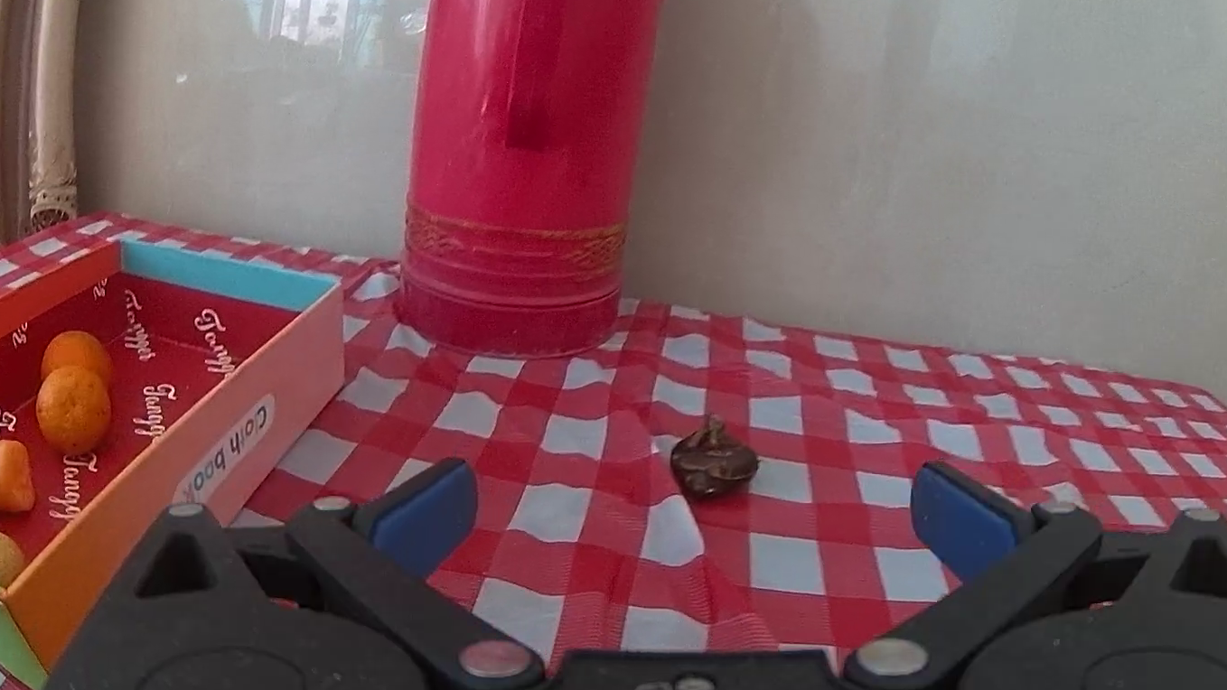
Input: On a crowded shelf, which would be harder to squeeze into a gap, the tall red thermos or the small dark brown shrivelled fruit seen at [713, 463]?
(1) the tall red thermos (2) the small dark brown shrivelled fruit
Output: 1
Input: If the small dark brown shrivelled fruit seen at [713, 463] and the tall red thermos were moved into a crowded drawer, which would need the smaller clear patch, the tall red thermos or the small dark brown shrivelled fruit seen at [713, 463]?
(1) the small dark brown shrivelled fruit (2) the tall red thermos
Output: 1
